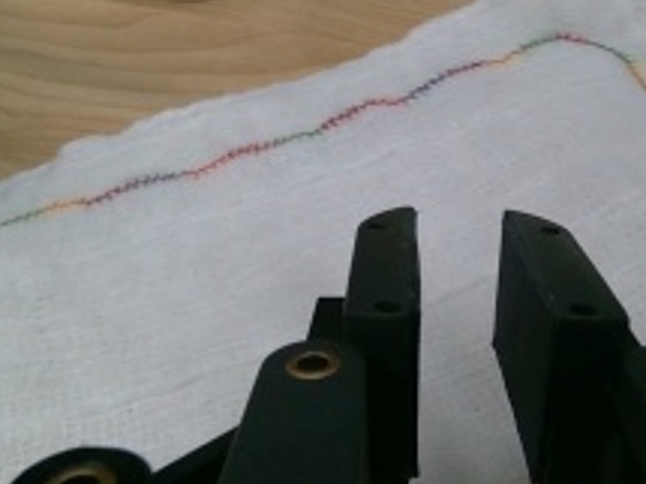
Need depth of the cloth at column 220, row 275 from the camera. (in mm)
166 mm

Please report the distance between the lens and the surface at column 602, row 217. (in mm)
151 mm

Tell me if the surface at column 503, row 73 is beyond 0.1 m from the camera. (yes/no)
yes

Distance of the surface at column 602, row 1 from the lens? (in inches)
8.0 in

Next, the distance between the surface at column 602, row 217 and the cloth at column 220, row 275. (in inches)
3.7 in

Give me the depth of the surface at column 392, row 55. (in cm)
21.0 cm

